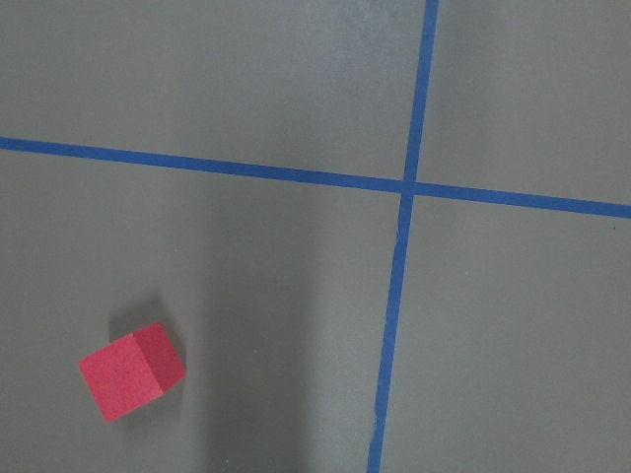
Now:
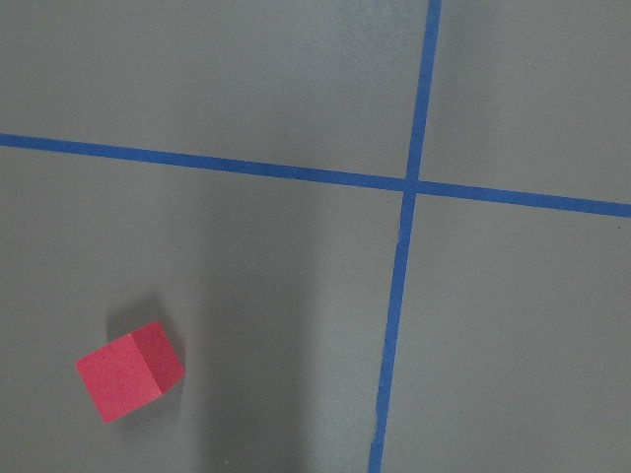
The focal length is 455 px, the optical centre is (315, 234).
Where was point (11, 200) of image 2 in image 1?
[14, 202]
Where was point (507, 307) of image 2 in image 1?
[504, 307]
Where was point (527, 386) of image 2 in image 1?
[525, 385]
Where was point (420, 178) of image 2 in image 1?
[417, 180]
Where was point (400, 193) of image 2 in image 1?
[398, 195]
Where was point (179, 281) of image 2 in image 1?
[180, 282]
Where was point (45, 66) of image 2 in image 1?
[49, 71]
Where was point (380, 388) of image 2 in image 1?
[378, 388]
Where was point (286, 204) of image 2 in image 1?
[286, 206]
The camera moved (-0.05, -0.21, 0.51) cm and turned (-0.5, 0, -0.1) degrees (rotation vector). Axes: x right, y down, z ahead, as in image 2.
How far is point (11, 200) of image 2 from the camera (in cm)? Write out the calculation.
Match in image 1: (14, 202)
Lens distortion: small
Corrected for the turn = (14, 202) rotated by (0.5, 0, 0.1) degrees = (14, 197)
Parallax in x = 14 - 11 = 3 px, too small to triangulate
Depth ≈ 38.3 cm
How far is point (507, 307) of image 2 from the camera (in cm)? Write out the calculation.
Match in image 1: (504, 307)
Lens distortion: small
Corrected for the turn = (504, 307) rotated by (0.5, 0, 0.1) degrees = (504, 303)
Parallax in y = 303 - 307 = -4 px, too small to triangulate
Depth ≈ 35.7 cm
